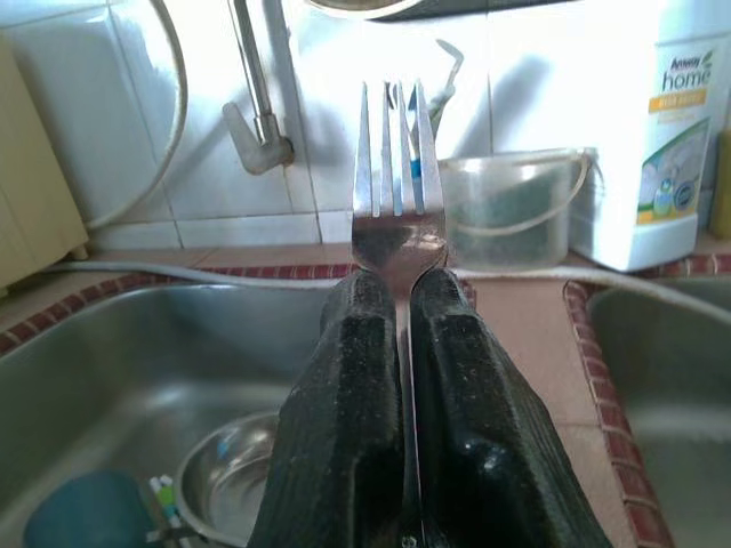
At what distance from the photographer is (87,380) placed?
1.560 ft

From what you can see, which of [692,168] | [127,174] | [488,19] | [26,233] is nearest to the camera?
[692,168]

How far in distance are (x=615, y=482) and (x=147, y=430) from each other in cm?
47.0

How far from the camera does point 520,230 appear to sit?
348mm

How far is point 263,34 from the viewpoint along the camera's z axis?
1.487 feet

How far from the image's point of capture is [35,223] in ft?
1.664

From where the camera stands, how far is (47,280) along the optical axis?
0.531m

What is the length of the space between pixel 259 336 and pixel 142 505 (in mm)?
187

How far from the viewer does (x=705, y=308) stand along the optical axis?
345 millimetres

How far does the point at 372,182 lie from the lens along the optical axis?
0.385ft

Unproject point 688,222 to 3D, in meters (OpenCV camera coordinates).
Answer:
(0.249, -0.035, 0.351)

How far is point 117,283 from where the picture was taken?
19.95 inches

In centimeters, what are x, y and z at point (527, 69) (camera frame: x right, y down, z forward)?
(14.6, -17.8, 41.0)

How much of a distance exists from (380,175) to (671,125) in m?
0.294

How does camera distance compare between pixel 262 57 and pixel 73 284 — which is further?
pixel 73 284

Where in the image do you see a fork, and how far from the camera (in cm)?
(396, 238), 10.6 cm

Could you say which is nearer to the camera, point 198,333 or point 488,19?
point 488,19

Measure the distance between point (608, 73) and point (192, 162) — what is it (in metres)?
0.425
